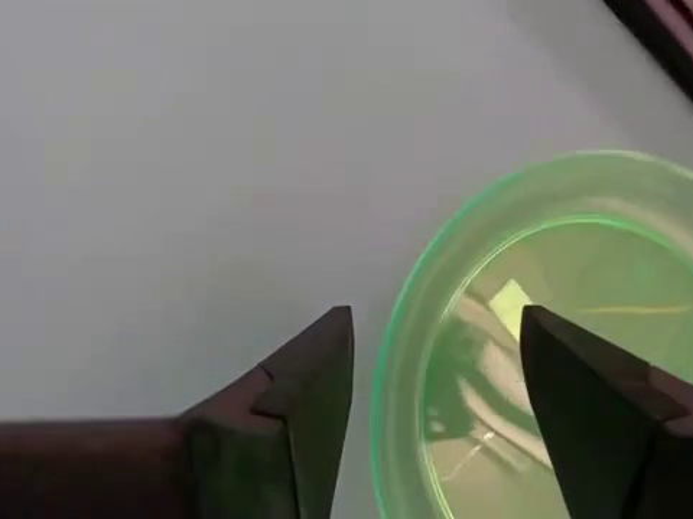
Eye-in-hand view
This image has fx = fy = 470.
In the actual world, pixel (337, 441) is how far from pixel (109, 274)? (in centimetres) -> 7.5 centimetres.
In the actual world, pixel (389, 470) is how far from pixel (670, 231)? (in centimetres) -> 12.7 centimetres.
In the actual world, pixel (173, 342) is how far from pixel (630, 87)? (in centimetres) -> 17.3 centimetres.
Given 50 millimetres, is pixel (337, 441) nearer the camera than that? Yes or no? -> No.
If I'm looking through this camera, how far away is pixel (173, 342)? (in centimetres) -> 12.5 centimetres.
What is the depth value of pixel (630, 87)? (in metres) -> 0.160 metres.
